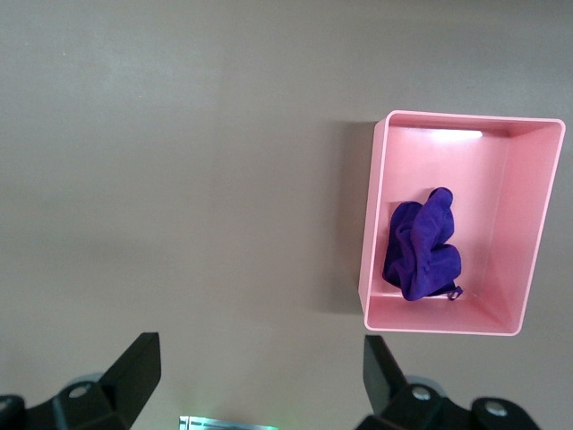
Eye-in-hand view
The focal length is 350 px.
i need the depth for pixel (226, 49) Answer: 53.2 centimetres.
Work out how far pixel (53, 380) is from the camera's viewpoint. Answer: 66.0 centimetres.
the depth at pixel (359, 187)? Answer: 57.8 centimetres.
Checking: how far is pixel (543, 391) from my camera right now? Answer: 65.9 centimetres.
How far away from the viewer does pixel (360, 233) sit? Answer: 59.5 centimetres.
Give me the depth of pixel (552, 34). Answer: 52.5 centimetres.
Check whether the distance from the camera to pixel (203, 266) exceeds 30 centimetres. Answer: Yes.
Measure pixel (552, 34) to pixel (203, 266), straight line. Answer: 66.7 centimetres.
